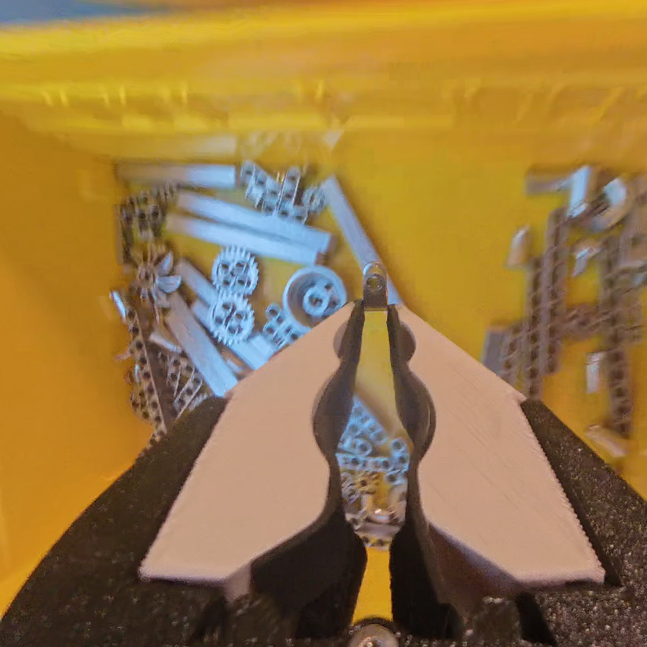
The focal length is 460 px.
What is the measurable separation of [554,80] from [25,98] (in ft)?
0.590

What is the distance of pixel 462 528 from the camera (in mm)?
66

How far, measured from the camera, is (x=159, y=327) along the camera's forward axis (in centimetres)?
25.5

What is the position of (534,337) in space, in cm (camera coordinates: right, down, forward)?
(9.6, 0.7, 19.9)

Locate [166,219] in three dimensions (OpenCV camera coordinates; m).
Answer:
(-0.076, -0.050, 0.251)

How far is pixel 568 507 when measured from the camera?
0.067 meters

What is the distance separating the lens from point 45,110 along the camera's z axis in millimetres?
198

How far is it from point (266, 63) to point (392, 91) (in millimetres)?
37

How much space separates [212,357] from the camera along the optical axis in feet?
0.818

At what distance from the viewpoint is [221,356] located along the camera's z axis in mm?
248

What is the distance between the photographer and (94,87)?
172 millimetres

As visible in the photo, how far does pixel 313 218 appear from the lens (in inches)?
9.14

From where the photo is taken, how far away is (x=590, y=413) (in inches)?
7.80

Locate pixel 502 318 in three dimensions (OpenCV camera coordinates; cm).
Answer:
(8.3, -0.2, 20.6)
